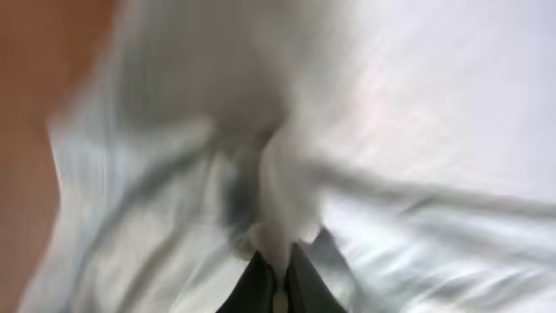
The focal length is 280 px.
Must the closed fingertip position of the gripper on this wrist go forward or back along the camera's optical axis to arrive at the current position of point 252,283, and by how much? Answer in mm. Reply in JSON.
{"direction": "back", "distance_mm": 29}

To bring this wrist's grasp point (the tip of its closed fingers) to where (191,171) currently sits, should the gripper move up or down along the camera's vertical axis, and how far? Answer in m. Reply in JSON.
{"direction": "up", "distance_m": 0.026}

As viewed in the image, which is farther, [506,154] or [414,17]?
[506,154]

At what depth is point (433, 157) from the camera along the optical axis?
194 millimetres

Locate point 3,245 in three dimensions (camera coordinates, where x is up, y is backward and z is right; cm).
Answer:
(-4.0, -12.7, -12.6)

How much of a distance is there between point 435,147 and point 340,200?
0.262 ft

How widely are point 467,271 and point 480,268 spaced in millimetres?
15

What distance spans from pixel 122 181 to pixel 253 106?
0.073 m

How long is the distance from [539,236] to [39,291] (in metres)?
0.364

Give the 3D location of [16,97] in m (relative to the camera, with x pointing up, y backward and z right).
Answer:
(0.025, -0.118, -0.111)

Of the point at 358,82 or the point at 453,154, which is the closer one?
the point at 358,82

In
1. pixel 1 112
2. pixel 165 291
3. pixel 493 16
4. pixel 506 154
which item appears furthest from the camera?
pixel 506 154

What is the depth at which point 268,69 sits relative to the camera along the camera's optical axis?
0.474ft

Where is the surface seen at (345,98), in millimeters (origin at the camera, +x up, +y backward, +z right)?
(34, -162, 37)

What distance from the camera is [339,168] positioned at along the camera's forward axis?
0.554 ft

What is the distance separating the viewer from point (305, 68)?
0.151 m

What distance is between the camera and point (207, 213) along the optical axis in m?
0.149

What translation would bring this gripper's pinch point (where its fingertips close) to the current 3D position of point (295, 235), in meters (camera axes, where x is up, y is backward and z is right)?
(-0.013, -0.073, 0.010)

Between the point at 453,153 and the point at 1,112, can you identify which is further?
the point at 453,153

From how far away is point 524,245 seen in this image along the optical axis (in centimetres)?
24.2

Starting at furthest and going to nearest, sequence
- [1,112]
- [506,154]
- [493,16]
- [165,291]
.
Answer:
1. [506,154]
2. [493,16]
3. [165,291]
4. [1,112]

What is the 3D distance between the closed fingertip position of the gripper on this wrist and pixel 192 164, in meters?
0.070

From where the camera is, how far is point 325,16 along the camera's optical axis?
0.497 feet

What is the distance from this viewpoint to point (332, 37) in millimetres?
155

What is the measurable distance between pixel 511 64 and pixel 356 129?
133mm

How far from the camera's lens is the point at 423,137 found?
187mm
